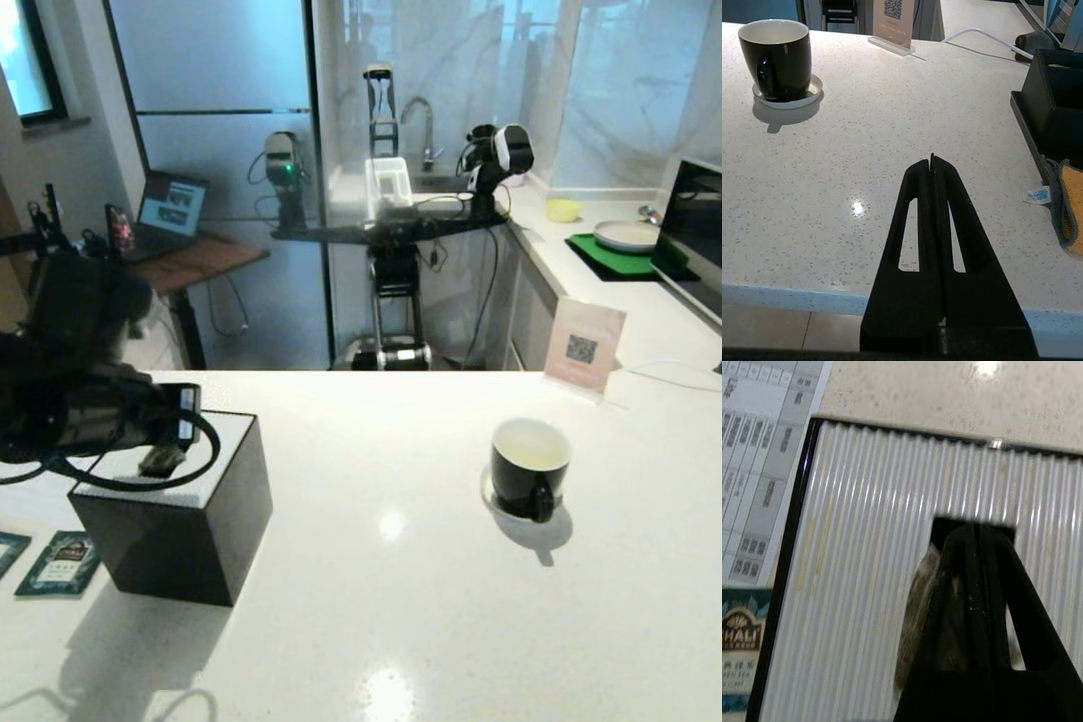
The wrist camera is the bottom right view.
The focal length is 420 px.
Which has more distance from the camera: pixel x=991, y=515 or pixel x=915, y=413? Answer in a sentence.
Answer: It's pixel x=915, y=413.
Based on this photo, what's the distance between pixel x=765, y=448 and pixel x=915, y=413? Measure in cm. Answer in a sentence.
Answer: My estimate is 12 cm.
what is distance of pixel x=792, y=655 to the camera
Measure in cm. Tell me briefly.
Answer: 15 cm from the camera.
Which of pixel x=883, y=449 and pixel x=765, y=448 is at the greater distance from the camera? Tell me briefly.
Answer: Probably pixel x=765, y=448.
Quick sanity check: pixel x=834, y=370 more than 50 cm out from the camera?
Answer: no
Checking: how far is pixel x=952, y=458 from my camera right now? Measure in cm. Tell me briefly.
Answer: Depth: 16 cm.
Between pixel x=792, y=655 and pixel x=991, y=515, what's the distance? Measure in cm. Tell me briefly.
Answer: About 9 cm.
